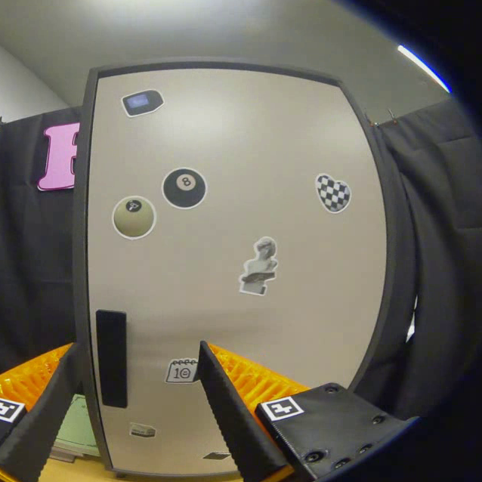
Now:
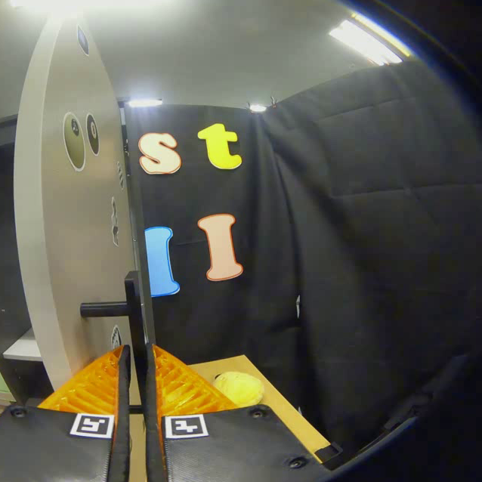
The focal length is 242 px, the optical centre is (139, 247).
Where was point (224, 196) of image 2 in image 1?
hidden
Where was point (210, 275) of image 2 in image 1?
hidden
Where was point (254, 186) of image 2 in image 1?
hidden
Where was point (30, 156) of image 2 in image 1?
moved
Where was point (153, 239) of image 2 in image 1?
hidden
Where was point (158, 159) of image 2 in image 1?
hidden
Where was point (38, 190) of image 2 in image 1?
moved
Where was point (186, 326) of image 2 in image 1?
hidden
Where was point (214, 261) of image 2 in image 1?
hidden
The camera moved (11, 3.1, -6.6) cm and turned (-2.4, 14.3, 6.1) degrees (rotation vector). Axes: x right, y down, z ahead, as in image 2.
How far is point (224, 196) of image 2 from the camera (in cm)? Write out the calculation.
Match in image 1: hidden, so can't triangulate
Depth ≈ 95.8 cm
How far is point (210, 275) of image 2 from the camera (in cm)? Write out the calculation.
Match in image 1: hidden, so can't triangulate
Depth ≈ 92.0 cm
